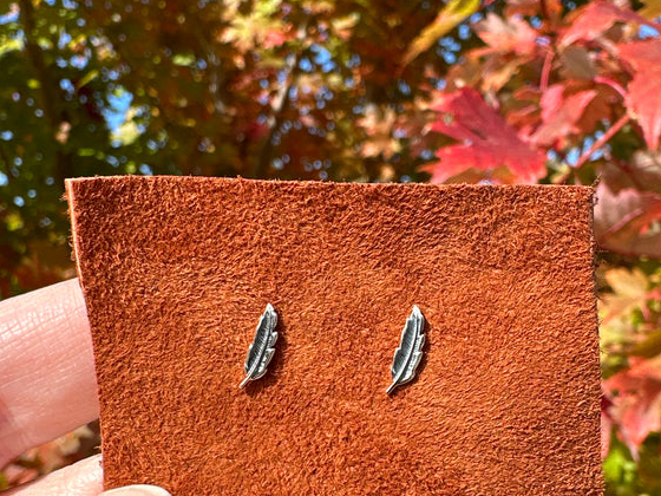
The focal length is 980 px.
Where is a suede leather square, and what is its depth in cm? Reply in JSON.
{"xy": [336, 361], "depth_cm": 13.0}
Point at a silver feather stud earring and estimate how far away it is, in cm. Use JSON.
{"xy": [408, 350], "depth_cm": 12.9}
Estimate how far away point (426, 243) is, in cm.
12.8
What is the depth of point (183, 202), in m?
0.126
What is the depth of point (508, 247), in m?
0.128
